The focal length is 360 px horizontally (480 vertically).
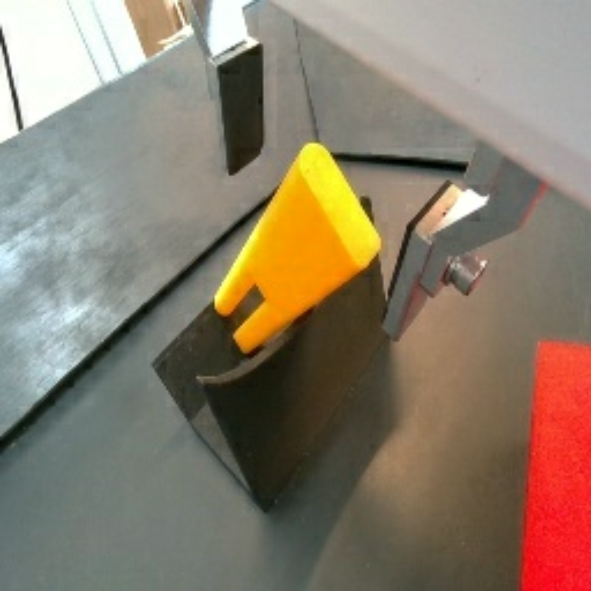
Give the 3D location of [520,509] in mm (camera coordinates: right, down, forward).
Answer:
(99, 68, 153)

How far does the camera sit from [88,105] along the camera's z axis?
0.40 meters

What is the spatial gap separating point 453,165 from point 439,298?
15.5 cm

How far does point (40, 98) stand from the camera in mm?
466

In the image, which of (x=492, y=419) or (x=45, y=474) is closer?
(x=492, y=419)

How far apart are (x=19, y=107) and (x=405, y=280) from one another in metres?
0.53

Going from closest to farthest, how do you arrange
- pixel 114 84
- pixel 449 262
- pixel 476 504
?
pixel 449 262
pixel 476 504
pixel 114 84

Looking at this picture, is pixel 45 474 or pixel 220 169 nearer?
pixel 45 474

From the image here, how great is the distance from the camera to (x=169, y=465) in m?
0.23

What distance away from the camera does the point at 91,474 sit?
0.25 meters

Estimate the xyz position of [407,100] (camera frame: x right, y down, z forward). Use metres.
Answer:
(0.127, -0.159, 0.386)

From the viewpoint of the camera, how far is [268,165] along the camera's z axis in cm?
44.9

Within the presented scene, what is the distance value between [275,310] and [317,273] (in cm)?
4.8

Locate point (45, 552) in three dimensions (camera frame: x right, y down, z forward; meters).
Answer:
(-0.150, 0.118, 0.220)

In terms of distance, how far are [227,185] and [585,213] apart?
33.3cm

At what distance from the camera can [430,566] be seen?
151 mm

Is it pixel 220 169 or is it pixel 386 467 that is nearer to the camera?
pixel 386 467

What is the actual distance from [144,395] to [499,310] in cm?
25.9

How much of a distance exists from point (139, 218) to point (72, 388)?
0.469 feet

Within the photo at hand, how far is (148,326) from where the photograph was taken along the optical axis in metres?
0.35

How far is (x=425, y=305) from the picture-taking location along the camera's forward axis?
0.808ft

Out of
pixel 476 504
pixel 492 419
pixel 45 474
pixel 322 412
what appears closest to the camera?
pixel 476 504

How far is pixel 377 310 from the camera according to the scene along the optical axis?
0.748 feet
